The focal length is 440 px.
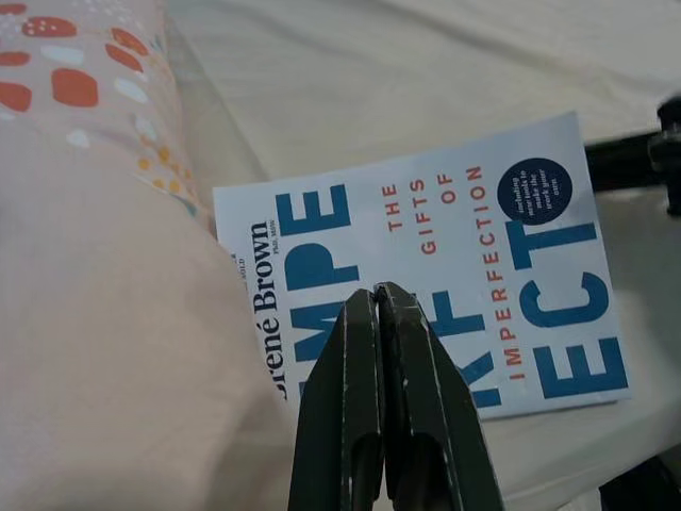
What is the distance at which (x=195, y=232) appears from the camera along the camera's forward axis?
0.691 ft

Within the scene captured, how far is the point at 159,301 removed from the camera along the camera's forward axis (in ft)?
0.54

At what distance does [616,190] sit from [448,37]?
0.839ft

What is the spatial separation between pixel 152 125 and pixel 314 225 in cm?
12.1

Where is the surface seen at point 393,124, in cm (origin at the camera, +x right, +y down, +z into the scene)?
(3.9, -10.7, 34.6)

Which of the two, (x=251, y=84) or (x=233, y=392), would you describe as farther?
(x=251, y=84)

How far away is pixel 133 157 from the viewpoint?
8.97 inches

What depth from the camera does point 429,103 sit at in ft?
1.18

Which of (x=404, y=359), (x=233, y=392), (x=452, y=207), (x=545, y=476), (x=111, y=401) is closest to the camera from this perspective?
(x=404, y=359)

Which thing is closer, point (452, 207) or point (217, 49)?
point (452, 207)

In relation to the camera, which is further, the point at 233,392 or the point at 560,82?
the point at 560,82

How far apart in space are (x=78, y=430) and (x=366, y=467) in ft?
0.33

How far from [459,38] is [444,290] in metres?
0.30

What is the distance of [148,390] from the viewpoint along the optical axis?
0.457 feet

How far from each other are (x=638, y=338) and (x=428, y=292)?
0.372ft

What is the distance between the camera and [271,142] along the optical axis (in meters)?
0.35

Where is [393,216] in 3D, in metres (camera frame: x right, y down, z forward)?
(0.028, -0.023, 0.245)

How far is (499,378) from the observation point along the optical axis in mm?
223

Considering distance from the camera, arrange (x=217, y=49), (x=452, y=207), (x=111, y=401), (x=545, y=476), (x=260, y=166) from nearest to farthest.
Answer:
(x=111, y=401), (x=545, y=476), (x=452, y=207), (x=260, y=166), (x=217, y=49)

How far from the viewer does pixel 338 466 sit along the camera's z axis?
0.06 meters

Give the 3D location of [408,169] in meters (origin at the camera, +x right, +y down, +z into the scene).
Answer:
(0.037, -0.051, 0.252)

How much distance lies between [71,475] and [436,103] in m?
0.34

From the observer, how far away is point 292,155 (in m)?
0.34
